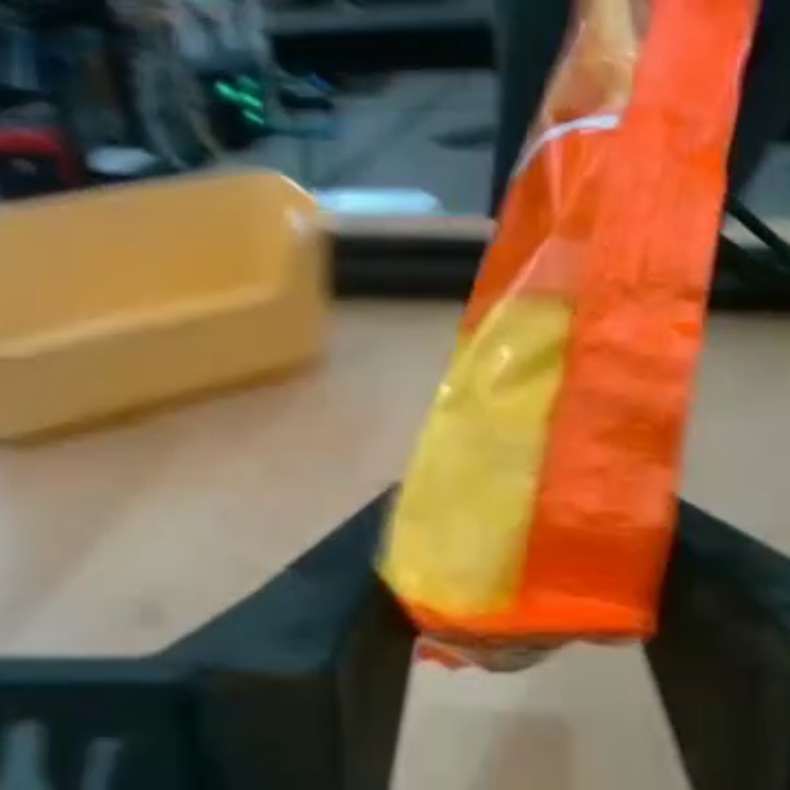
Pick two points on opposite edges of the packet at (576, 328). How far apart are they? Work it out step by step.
True size ≈ 2.5 cm
Edge pixels: (467, 311), (698, 348)
Apparent size = √((698 - 467)² + (348 - 311)²) = 234 px
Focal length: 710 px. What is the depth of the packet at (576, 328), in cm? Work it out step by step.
Distance = focal length × true size / apparent size = 710 × 2.5 / 234 = 7.6 cm
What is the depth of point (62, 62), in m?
3.560
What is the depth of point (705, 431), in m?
0.322
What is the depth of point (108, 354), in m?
0.326
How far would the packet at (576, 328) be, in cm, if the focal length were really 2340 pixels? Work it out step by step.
Distance = focal length × true size / apparent size = 2340 × 2.5 / 234 = 25.0 cm
